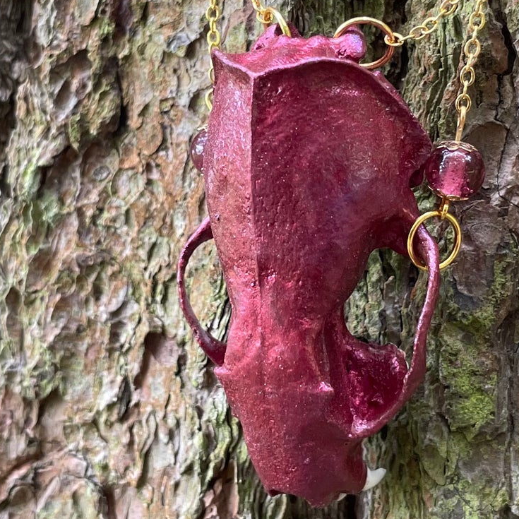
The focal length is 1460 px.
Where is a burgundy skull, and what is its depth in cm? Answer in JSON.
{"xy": [309, 253], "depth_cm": 19.9}
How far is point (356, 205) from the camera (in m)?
0.20
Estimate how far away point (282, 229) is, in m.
0.20
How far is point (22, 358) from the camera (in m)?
0.24
